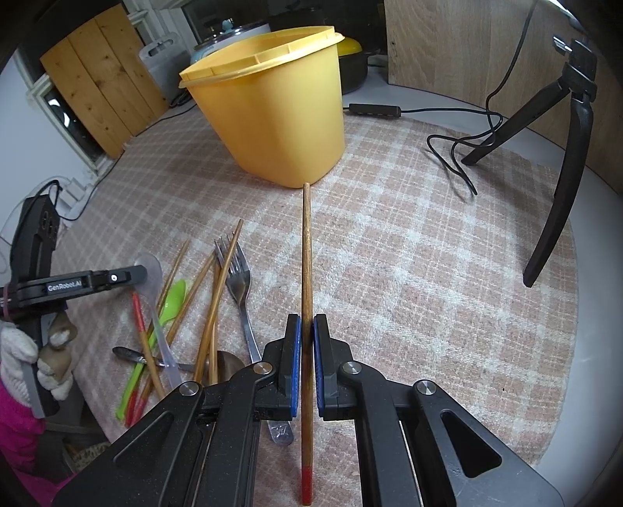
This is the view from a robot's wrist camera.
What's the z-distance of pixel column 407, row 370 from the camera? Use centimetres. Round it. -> 14 centimetres
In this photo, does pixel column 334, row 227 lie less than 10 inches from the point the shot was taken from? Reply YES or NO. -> YES
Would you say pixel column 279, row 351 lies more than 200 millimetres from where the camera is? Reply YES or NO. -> NO
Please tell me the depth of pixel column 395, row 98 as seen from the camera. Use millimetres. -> 301 millimetres
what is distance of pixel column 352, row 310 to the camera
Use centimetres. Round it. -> 17 centimetres
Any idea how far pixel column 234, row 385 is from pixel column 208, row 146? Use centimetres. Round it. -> 37 centimetres
